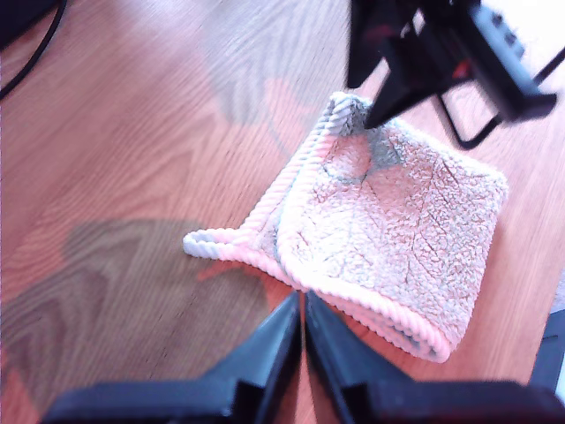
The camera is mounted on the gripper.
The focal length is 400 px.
I'd like the distance from the camera to point (x=523, y=204). Give it in centimetres. No need to be exact. Just the number.
Answer: 31
Give the depth of point (x=34, y=383) relative to the camera. Give it in centimetres. No need to be exact. Just the number.
Answer: 23
Need to know if point (x=202, y=200) is further from the camera than point (x=372, y=303).
Answer: Yes
depth of the towel at (x=397, y=238)
Give it in centimetres. No need to be exact. Just the number.
Answer: 26
